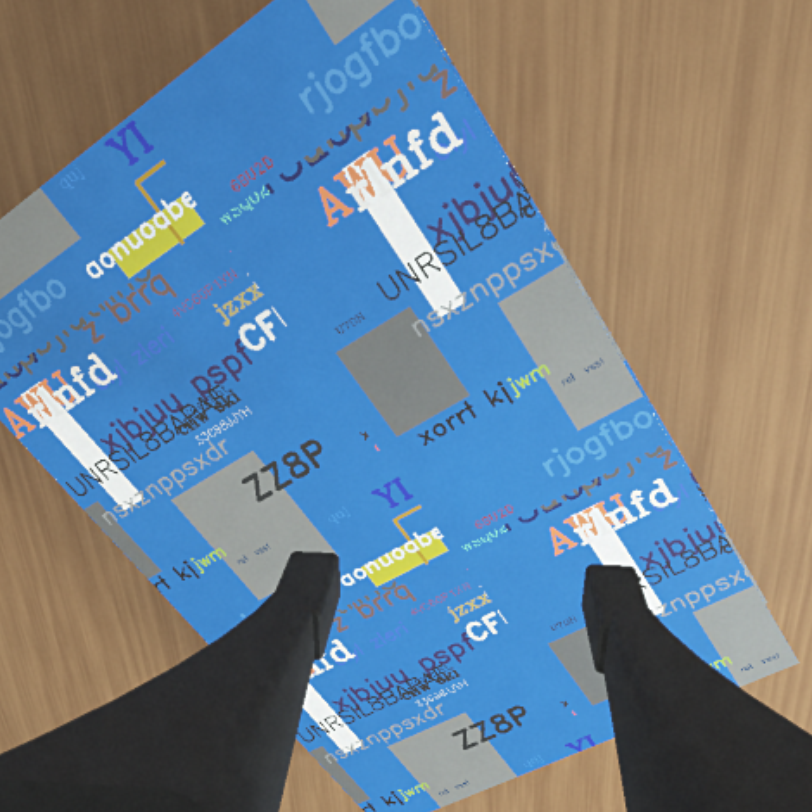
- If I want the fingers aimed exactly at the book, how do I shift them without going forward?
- left 2.4 cm, up 2.0 cm
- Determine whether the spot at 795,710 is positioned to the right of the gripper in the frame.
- yes
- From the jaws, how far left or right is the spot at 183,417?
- left 6.0 cm
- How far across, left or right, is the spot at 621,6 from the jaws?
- right 2.9 cm
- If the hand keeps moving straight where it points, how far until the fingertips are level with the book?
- 3.5 cm
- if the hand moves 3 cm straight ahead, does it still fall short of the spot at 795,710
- yes
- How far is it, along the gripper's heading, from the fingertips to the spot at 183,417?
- 3.6 cm
